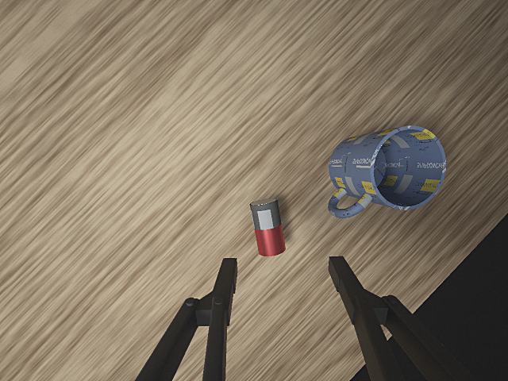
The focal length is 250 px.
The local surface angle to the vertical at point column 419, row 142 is 0°.
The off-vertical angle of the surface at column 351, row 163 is 0°.
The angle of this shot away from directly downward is 11°.
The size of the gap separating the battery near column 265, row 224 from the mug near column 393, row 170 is 55 mm.
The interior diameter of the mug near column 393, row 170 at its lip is 73 mm.
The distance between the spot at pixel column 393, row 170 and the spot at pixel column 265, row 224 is 173 mm.
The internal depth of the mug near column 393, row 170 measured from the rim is 81 mm.
